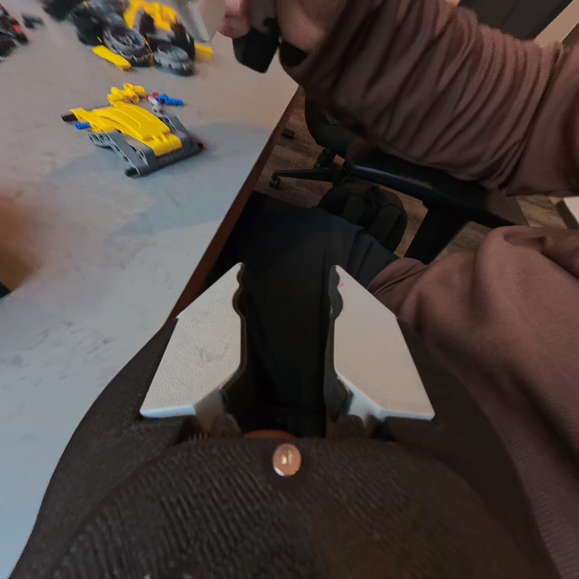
measured depth of the dark trouser leg at x=282, y=282:
26.8 centimetres
the spot at x=93, y=393 depth estimate:
10.1 centimetres
the spot at x=514, y=52 camera distance:
20.9 centimetres
the spot at x=536, y=393 depth (from camera):
11.0 centimetres
the spot at x=236, y=251 distance to camera:
26.8 centimetres
the spot at x=467, y=181 depth (from camera):
28.9 centimetres
